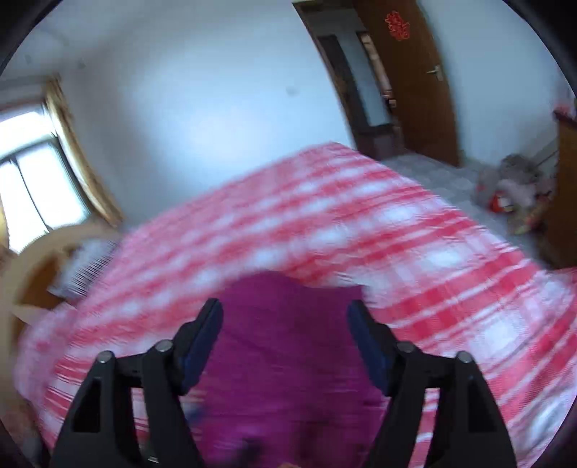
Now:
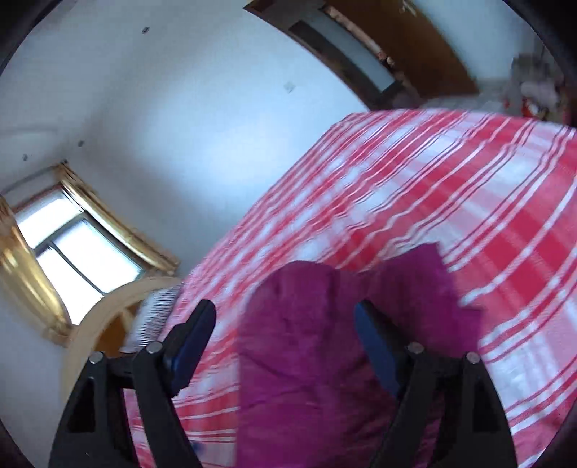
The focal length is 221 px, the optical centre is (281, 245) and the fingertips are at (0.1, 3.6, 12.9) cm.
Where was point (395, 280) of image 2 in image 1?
[334, 301]
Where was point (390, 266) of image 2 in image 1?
[332, 291]
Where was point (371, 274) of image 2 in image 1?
[318, 293]
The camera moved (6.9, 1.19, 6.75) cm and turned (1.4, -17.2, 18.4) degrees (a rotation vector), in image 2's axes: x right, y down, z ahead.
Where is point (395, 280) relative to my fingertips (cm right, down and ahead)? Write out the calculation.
Same point in image 1: (334, 301)
Lens distortion: too large to triangulate
Depth by eye ≈ 19.0 cm
Right of the camera ≈ 10.9 cm
Down from the camera ≈ 3.3 cm
Offset = (right, down, depth) - fingertips = (10.9, 3.3, 19.0) - (0.1, 3.6, 12.9) = (10.8, -0.3, 6.1) cm
Is that point where the fingertips would close? no
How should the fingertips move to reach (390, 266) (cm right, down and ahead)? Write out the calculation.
Same point in image 1: (332, 291)
Lens distortion: too large to triangulate
Depth by eye ≈ 20.6 cm
Right of the camera ≈ 11.1 cm
Down from the camera ≈ 2.1 cm
Offset = (right, down, depth) - fingertips = (11.1, 2.1, 20.6) - (0.1, 3.6, 12.9) = (11.0, -1.5, 7.7) cm
Is that point where the fingertips would close? no
